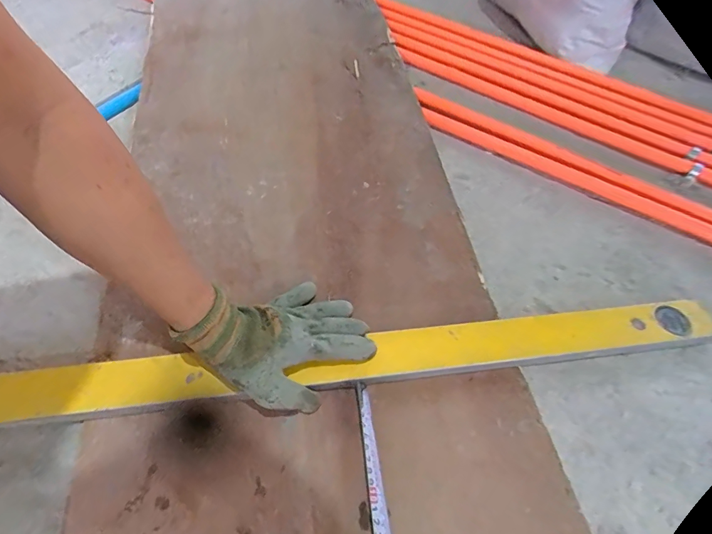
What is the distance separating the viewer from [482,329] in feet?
1.54

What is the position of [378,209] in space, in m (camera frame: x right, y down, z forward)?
(0.029, -0.079, 0.565)

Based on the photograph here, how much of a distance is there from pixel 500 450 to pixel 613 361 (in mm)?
184

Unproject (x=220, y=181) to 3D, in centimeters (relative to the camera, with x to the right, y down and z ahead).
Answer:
(-19.2, -12.1, 55.5)

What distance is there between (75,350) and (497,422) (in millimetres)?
447

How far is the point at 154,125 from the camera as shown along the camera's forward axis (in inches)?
23.27

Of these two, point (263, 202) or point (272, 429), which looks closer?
point (272, 429)

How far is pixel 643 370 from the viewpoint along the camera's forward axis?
1.628 feet

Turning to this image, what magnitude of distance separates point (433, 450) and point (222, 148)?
0.49 m

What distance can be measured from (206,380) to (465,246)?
360 millimetres

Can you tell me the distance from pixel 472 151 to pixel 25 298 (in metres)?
0.66

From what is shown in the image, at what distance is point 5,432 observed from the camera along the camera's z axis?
0.36m

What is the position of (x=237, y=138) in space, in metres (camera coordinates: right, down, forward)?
(-0.183, -0.197, 0.609)

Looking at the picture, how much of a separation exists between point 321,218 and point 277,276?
0.10 meters

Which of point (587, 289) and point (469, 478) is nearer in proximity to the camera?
point (469, 478)

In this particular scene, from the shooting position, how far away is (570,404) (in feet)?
1.51

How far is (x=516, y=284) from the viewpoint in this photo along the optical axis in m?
0.54

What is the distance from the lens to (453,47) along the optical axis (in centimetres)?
83.6

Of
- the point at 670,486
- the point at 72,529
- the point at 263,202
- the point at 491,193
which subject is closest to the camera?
the point at 72,529

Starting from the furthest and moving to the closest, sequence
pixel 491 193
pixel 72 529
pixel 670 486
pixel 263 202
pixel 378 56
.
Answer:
pixel 378 56 > pixel 491 193 > pixel 263 202 > pixel 670 486 > pixel 72 529

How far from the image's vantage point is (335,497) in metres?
0.37

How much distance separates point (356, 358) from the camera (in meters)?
0.41

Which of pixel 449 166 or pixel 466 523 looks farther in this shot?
pixel 449 166
